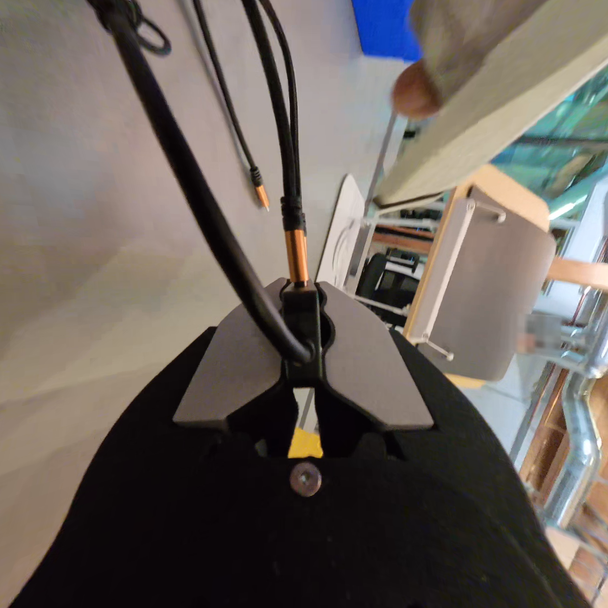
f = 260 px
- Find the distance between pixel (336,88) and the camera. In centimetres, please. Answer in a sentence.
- Relative to the camera, pixel (336,88) sits at a depth of 28.4 centimetres.
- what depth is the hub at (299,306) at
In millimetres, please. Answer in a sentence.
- The hub at (299,306) sits 77 millimetres from the camera.
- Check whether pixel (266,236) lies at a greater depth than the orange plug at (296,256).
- Yes
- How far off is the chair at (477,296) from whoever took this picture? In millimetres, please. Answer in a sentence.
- The chair at (477,296) is at a depth of 414 millimetres.
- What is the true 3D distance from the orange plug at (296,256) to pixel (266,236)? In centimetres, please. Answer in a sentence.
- The direct distance between the orange plug at (296,256) and pixel (266,236) works out to 17.0 centimetres.
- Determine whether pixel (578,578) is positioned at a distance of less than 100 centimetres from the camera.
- No
